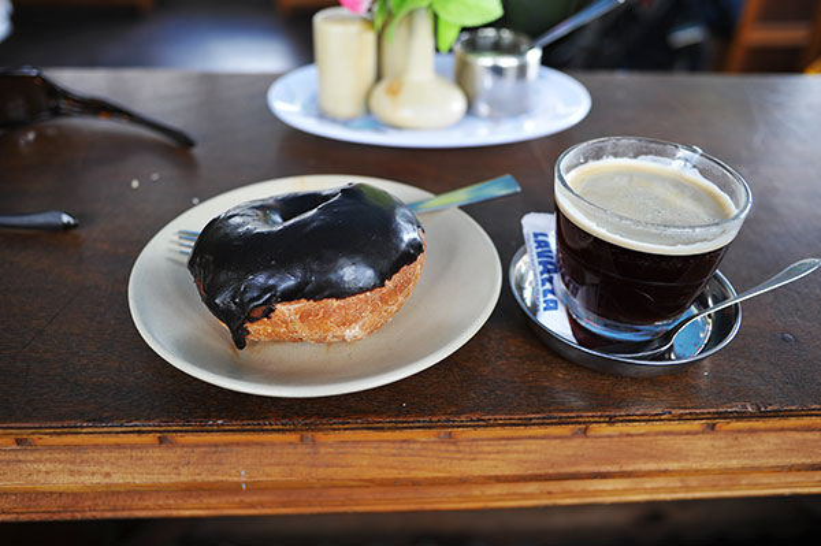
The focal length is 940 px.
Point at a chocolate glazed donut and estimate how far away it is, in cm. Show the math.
Location: (308, 263)
Endpoints: (196, 282), (423, 247)
Span in the image = sqrt((423 - 196)**2 + (282 - 247)**2) = 230 px
True span ~ 9.8 cm
Distance from the camera = focal length * true span / span in the image = 940 * 9.8 / 230 = 40.1 cm
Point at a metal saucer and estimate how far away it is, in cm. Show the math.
Location: (631, 367)
Endpoints: (522, 309), (732, 337)
Span in the image = sqrt((732 - 522)**2 + (337 - 309)**2) = 212 px
True span ~ 9.7 cm
Distance from the camera = focal length * true span / span in the image = 940 * 9.7 / 212 = 43.0 cm
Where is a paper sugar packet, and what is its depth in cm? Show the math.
Location: (545, 271)
Endpoints: (534, 212), (558, 334)
Span in the image = sqrt((558 - 534)**2 + (334 - 212)**2) = 124 px
True span ~ 6.1 cm
Distance from the camera = focal length * true span / span in the image = 940 * 6.1 / 124 = 46.2 cm
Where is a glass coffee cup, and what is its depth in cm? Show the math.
Location: (641, 231)
Endpoints: (587, 329), (687, 147)
Span in the image = sqrt((687 - 587)**2 + (329 - 147)**2) = 208 px
True span ~ 9.2 cm
Distance from the camera = focal length * true span / span in the image = 940 * 9.2 / 208 = 41.6 cm
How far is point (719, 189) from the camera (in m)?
0.424
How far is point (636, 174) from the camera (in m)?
0.442
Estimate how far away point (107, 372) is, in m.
0.409
